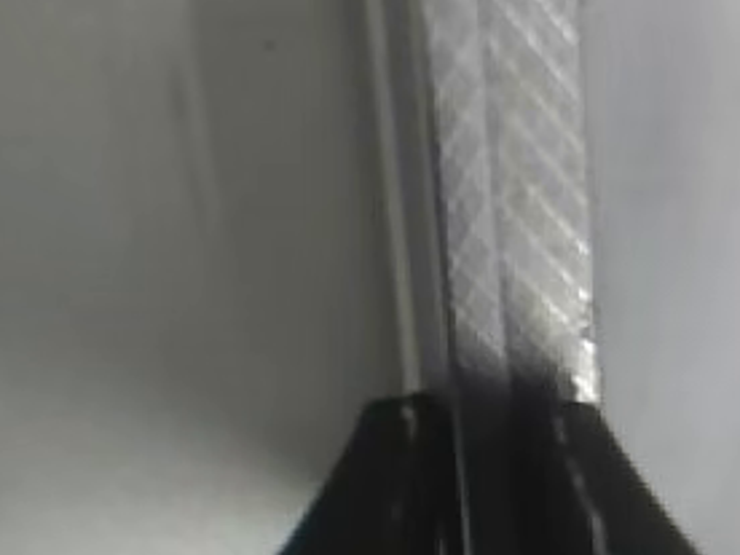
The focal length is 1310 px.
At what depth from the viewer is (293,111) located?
0.113 metres

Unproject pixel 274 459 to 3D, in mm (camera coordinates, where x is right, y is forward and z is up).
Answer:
(-9, 127, -17)

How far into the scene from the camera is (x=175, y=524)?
0.128 meters

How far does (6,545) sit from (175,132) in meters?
0.041

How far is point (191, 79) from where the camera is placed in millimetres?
111

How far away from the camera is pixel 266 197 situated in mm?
115

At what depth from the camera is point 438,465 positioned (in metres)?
0.120

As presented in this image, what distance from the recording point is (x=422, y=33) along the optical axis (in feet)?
0.351

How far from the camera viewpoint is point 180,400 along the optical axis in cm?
12.4

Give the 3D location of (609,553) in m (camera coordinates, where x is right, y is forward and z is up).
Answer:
(0.016, 0.091, -0.019)

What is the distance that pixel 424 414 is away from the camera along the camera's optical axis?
0.118 m

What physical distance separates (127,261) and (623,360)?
5.1 cm

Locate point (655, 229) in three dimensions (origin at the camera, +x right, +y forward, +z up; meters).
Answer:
(0.029, 0.131, 0.005)

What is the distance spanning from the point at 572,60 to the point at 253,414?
0.044 meters

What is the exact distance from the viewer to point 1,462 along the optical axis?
12.1 centimetres
